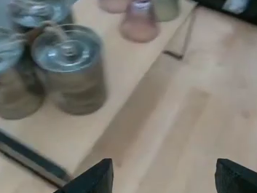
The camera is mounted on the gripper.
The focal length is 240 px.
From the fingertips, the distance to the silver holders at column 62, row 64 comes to 20 centimeters.
